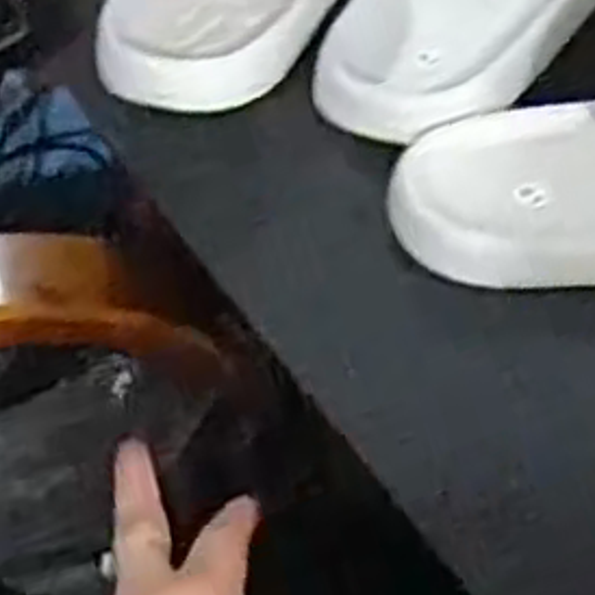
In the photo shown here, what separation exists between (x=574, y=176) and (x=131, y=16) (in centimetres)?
20.3

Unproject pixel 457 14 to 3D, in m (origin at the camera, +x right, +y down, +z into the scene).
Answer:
(0.071, -0.126, 0.556)

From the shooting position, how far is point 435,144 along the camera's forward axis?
48.8 centimetres

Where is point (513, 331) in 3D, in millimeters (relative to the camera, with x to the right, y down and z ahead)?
(94, 15, 551)

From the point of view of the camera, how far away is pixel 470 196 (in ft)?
1.58

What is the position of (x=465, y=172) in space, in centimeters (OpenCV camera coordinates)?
(6.5, -4.8, 48.5)

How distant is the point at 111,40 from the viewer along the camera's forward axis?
1.783ft

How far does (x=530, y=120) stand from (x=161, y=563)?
0.22 meters

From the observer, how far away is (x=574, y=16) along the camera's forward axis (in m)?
0.55

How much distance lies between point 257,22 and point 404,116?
0.296 ft

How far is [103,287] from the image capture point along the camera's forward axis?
2.218 ft

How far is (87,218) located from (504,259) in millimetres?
484

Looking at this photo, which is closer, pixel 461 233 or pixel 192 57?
pixel 461 233

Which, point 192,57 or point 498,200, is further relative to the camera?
point 192,57

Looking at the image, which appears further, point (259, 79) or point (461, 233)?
point (259, 79)

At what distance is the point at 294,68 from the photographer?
0.54 m

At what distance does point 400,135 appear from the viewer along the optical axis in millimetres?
506

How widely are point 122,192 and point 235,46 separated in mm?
366

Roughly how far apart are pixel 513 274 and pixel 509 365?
0.10 m

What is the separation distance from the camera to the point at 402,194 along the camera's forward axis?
0.48m

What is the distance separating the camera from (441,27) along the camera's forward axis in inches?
21.71
